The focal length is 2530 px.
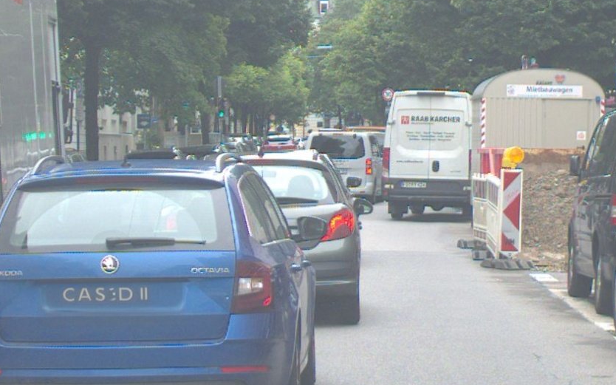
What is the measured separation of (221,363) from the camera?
1198cm

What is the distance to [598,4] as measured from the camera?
185ft

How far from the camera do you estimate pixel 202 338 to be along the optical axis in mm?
12092

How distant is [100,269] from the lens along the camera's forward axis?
1204 centimetres

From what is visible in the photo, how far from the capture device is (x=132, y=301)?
12088 mm

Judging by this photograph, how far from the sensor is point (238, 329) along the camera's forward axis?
12.1m

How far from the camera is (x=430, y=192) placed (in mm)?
51505

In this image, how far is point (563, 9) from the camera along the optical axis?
55.7 m
